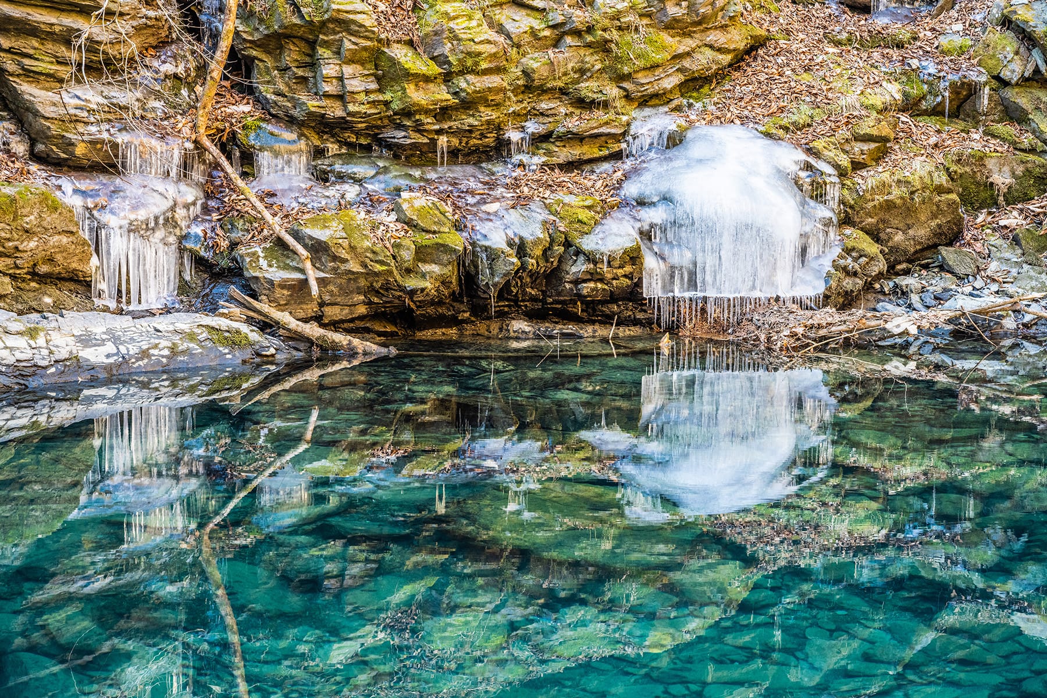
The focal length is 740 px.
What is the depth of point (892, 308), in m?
9.273
